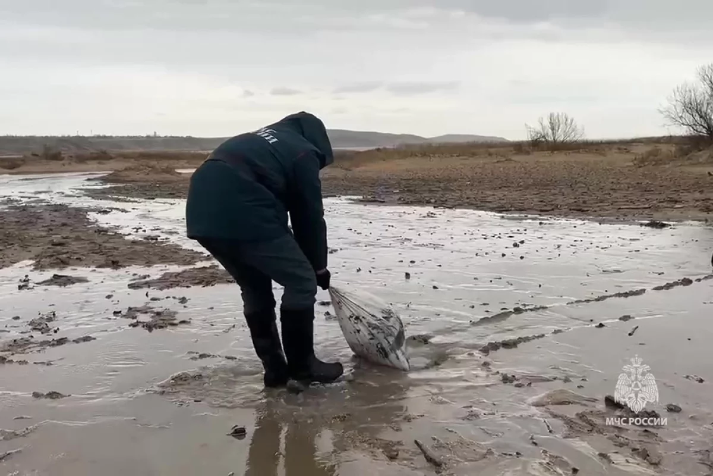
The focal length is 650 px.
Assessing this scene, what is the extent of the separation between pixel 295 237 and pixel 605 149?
4331 centimetres

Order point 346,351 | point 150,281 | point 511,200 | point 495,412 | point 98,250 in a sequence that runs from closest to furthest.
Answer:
1. point 495,412
2. point 346,351
3. point 150,281
4. point 98,250
5. point 511,200

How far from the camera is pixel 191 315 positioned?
19.1ft

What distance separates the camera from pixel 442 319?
543 cm

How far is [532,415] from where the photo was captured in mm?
3467

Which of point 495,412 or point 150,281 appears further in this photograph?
point 150,281

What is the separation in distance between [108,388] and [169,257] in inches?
194

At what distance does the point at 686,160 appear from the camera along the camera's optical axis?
25.2 meters

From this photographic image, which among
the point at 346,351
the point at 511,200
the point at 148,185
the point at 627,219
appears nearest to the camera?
the point at 346,351

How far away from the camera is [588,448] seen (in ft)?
10.1

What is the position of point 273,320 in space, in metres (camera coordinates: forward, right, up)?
(4.11, -0.53, -0.52)

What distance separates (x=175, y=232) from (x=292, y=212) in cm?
821

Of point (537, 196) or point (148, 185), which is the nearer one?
point (537, 196)

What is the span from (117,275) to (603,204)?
9.84 m

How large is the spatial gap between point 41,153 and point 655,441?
63957mm

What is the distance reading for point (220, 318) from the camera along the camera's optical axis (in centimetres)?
570

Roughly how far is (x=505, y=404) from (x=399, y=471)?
953mm

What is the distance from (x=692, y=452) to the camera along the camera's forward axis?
3008mm

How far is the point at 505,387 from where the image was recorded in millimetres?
3898

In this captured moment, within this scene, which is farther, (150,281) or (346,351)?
(150,281)

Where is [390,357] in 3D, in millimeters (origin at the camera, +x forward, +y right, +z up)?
(4305, 221, -789)

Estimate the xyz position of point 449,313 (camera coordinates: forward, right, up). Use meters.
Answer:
(5.62, 0.80, -0.65)

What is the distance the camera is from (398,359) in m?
4.32
